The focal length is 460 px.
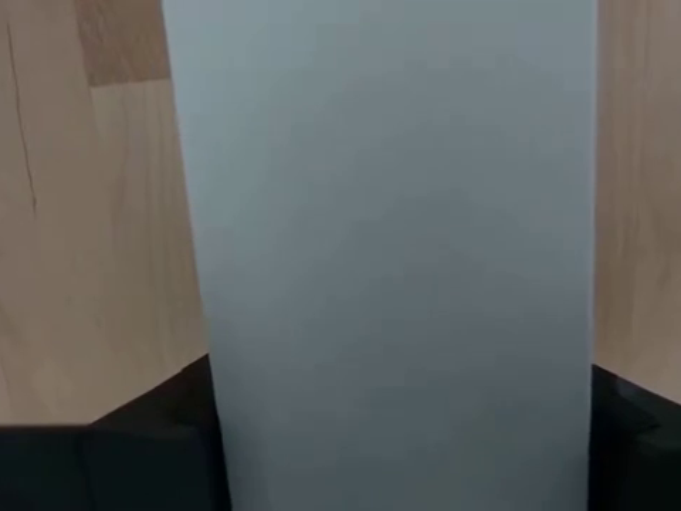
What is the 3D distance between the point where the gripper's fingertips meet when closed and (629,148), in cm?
7.7

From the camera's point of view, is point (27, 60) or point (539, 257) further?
point (27, 60)

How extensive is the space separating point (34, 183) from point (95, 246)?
0.085ft

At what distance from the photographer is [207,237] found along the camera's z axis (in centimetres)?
6.1

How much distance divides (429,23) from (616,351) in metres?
0.10

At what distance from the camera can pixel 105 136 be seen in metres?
0.13

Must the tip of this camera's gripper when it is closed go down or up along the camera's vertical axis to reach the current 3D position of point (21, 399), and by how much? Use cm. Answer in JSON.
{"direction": "down", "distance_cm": 2.5}

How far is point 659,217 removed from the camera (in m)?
0.11

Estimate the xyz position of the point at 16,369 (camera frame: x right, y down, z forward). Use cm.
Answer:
(-10.0, 3.5, 14.0)

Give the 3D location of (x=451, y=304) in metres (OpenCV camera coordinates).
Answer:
(0.015, 0.007, 0.061)

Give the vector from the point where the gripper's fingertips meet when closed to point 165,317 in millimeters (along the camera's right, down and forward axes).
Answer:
(-62, -1, 26)

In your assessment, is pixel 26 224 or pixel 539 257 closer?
pixel 539 257

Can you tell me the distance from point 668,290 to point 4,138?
18.7 cm

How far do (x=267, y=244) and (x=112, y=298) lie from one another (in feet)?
0.31

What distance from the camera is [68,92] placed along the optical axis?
130mm

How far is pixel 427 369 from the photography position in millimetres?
63

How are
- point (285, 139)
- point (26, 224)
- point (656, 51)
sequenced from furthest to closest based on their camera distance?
1. point (26, 224)
2. point (656, 51)
3. point (285, 139)

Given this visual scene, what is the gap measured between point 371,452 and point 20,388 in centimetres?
12.8

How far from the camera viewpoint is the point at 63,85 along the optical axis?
130 mm

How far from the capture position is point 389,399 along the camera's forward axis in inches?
2.51

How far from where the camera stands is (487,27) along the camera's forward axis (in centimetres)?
5.5

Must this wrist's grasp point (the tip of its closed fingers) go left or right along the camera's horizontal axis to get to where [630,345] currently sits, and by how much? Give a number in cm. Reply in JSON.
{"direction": "right", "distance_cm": 6.4}

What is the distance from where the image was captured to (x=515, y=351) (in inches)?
2.45

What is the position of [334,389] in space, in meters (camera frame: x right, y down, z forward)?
(-0.001, 0.019, 0.064)

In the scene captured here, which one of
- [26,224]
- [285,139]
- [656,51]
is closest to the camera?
[285,139]

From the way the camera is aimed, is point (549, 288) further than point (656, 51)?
No
